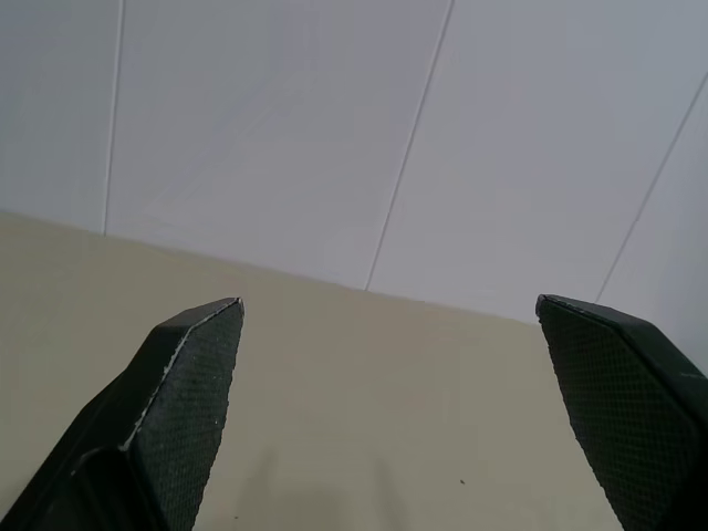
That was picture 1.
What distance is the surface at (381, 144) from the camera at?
24.3 in
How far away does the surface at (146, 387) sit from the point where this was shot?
2.5 in
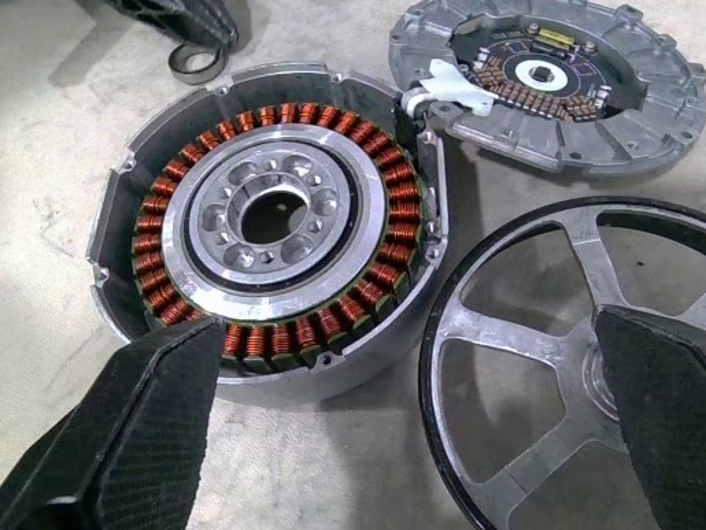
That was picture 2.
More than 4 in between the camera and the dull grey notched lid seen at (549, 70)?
yes
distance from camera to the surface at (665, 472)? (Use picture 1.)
2.5 in
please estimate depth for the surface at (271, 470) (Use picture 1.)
11.4 in
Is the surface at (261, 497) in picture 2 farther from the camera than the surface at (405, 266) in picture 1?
no
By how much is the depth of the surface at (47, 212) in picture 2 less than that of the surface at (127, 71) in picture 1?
14.8 in
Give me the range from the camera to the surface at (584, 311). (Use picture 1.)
3.3 in
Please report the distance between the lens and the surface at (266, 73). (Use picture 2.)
5.9 in
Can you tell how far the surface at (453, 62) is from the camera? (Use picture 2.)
5.9 in
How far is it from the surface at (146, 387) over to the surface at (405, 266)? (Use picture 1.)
25.2 in
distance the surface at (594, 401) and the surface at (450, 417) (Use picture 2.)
1.2 in
